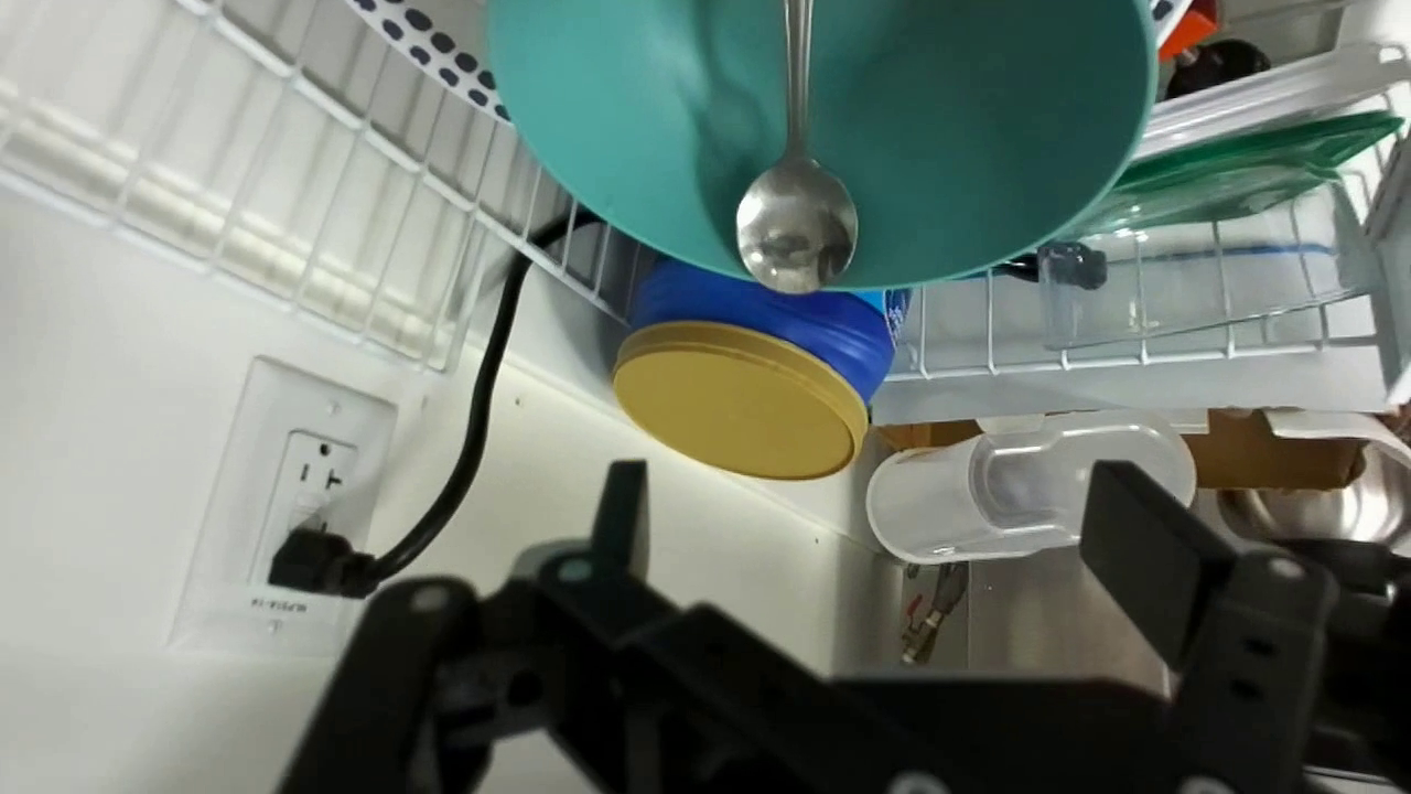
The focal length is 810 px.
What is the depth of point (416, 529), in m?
0.336
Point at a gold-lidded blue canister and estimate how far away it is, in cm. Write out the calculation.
Location: (745, 394)
Endpoints: (618, 351), (875, 395)
Span in the image = √((875 − 618)² + (395 − 351)²) = 261 px
Actual span ≈ 14.7 cm
Depth = focal length × actual span ÷ span in the image = 810 × 14.7 ÷ 261 = 45.6 cm
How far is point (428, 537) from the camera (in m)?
0.336
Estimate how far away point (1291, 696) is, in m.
0.084
